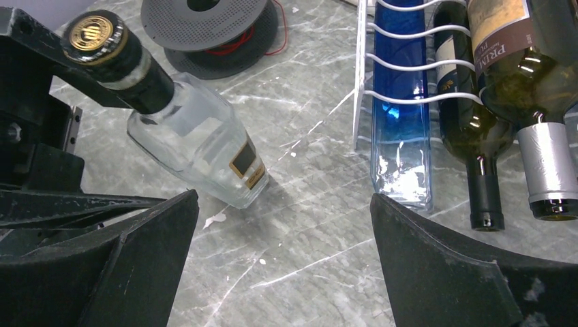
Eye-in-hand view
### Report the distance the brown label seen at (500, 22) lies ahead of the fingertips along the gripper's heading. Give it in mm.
Approx. 159 mm.

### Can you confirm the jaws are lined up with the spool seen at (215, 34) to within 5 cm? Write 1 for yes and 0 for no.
0

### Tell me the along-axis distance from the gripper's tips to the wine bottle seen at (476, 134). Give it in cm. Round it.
Approx. 14 cm.

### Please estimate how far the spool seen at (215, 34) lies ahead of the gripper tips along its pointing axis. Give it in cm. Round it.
Approx. 31 cm.

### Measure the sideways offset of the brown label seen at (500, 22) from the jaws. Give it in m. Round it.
Right by 0.17 m.

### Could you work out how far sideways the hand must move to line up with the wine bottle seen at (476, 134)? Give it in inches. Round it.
Right by 8 in.

